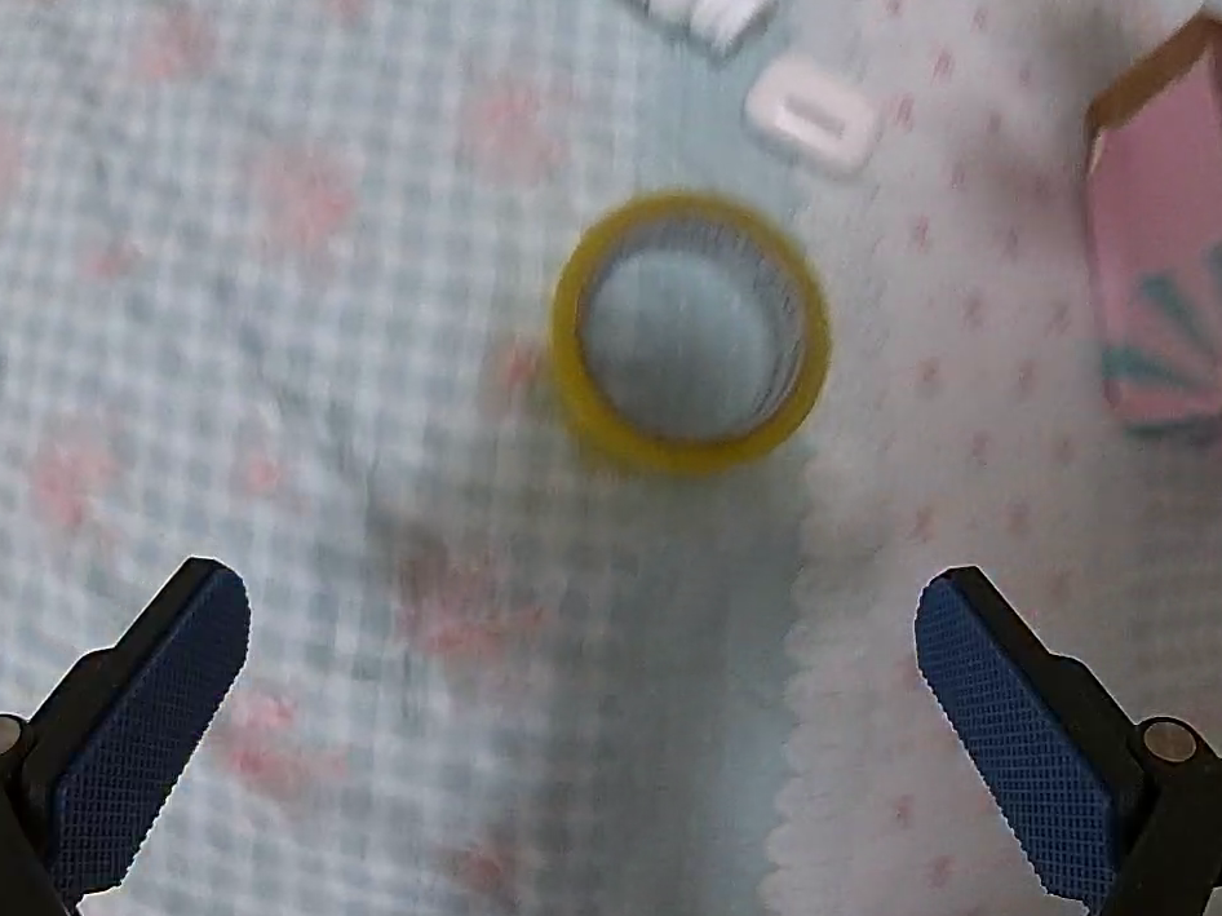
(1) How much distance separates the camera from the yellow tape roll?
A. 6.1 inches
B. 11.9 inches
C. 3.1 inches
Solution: B
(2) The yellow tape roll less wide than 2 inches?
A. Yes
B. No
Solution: B
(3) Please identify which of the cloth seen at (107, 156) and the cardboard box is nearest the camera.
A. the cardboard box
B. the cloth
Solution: A
